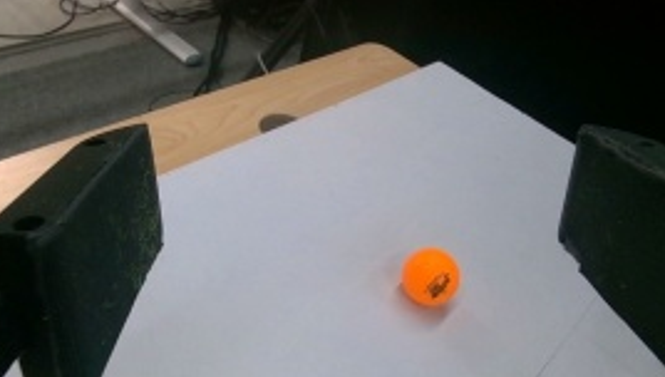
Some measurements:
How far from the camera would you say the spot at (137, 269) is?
9.5 cm or so.
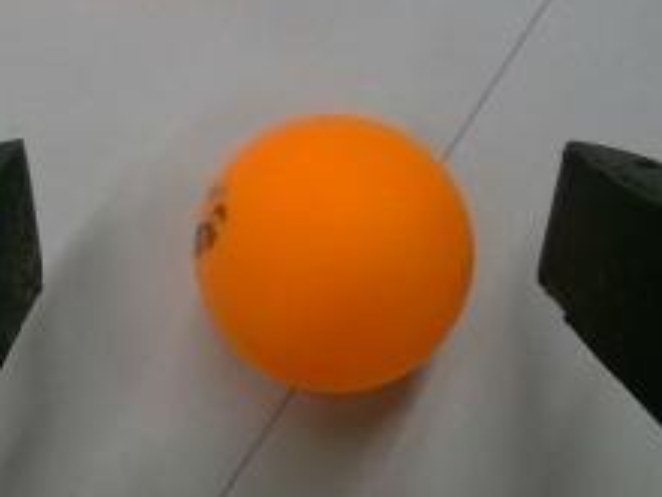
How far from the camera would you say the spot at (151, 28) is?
12.4 cm or so.
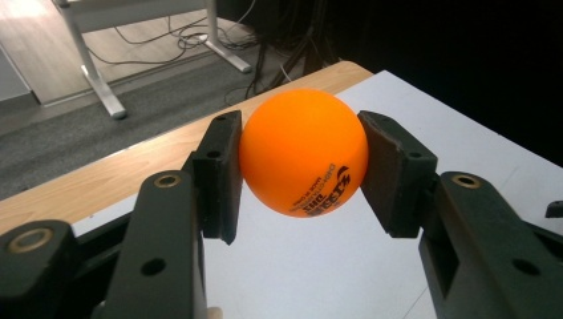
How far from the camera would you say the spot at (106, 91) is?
150.5 cm or so.
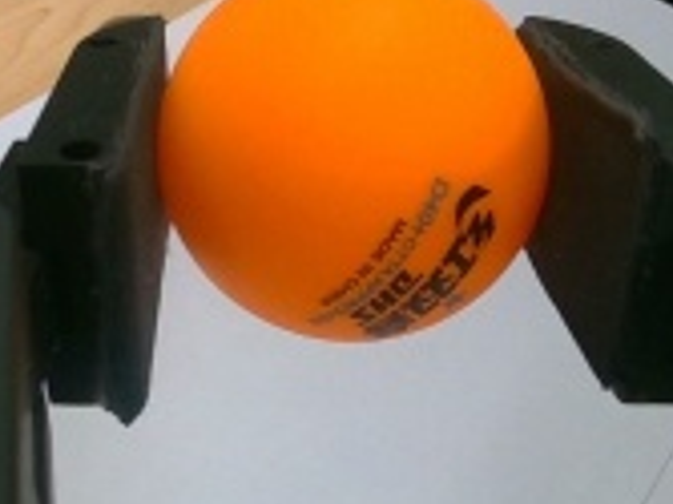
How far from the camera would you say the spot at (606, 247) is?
9.2 cm or so.
